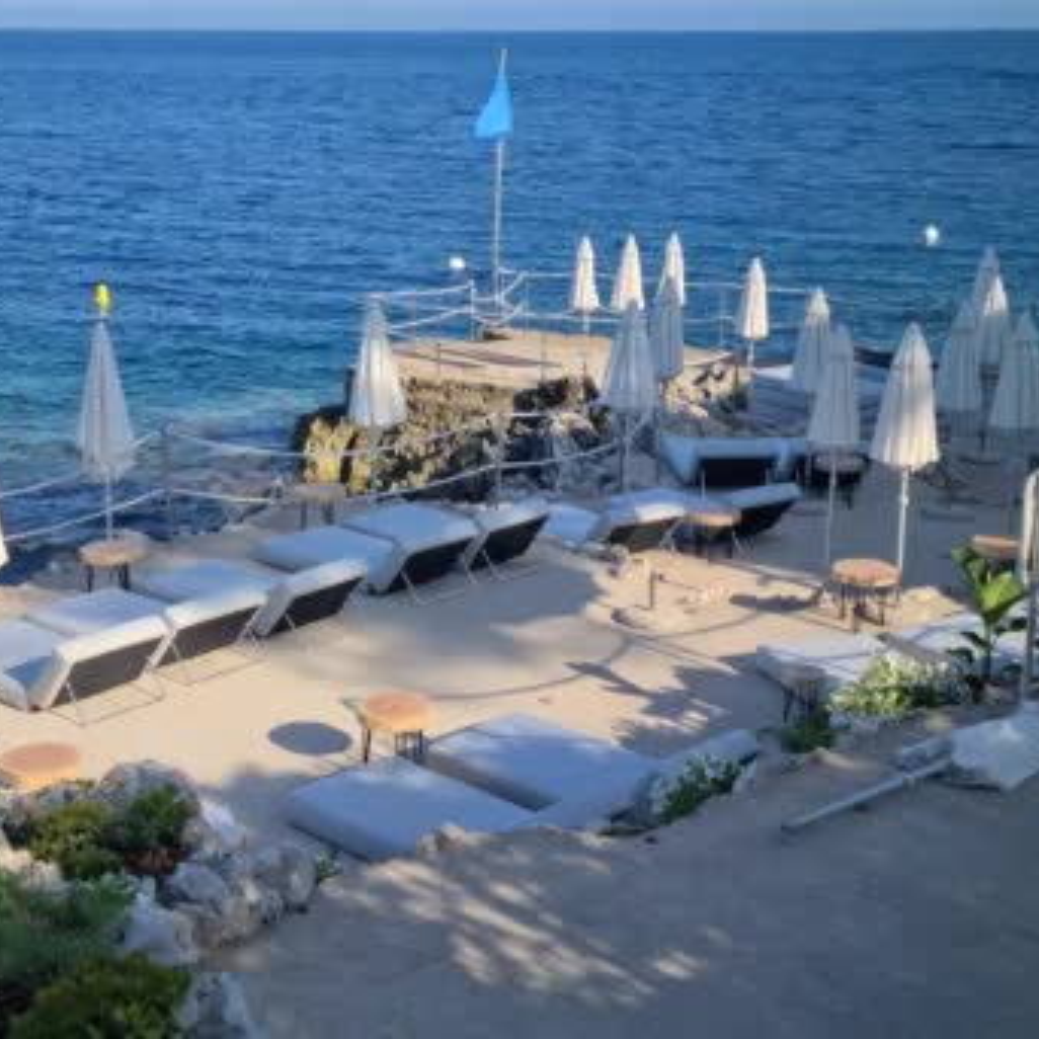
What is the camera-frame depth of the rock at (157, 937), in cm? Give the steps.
Opposite edges: (124, 923), (201, 951)
Real size across the view ≈ 32.6 cm
Size in pixels = √((201 − 124)² + (951 − 923)²) = 82 px
Focal length ≈ 1640 px
Distance from the camera = focal length × real size ÷ size in pixels = 1640 × 32.6 ÷ 82 = 652.0 cm
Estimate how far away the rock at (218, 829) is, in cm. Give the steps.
Opposite edges: (187, 829), (250, 829)
Real size across the view ≈ 29.7 cm
Size in pixels = 250 − 187 = 63 px
Distance from the camera = focal length × real size ÷ size in pixels = 1640 × 29.7 ÷ 63 = 773.1 cm
